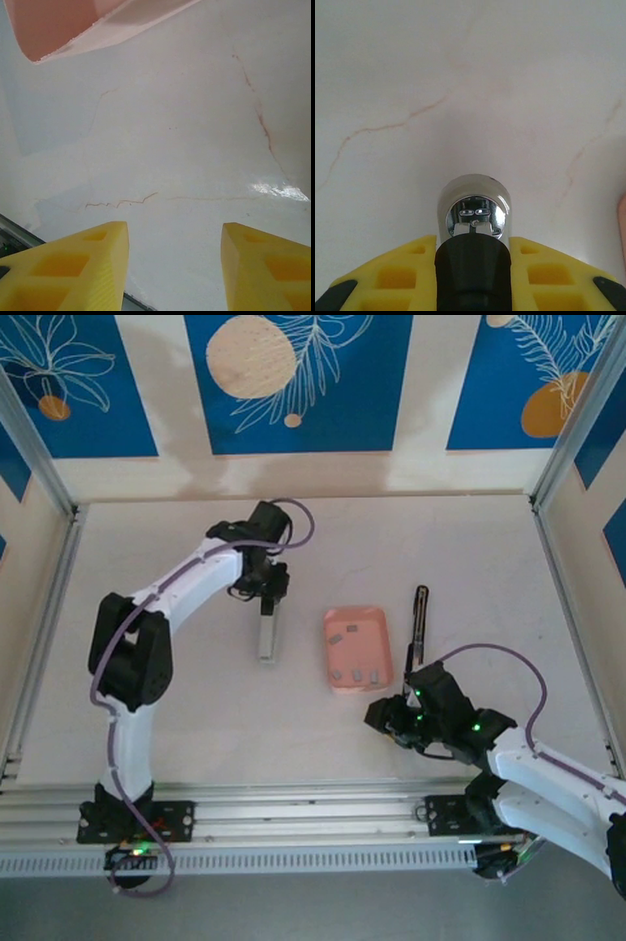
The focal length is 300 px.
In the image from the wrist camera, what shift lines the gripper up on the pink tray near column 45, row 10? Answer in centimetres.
Shift 6.2 centimeters left and 6.0 centimeters up.
